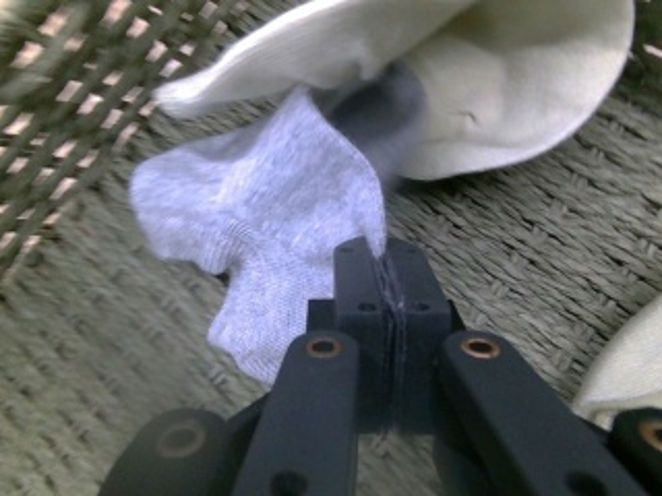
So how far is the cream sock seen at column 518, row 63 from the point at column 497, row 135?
Approximately 2.2 cm.
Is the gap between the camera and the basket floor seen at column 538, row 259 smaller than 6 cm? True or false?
False.
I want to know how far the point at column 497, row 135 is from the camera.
Approximately 13.7 cm.
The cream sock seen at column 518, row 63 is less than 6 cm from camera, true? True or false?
False.
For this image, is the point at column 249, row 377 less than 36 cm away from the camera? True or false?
True.
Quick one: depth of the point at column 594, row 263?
Approximately 13.3 cm.
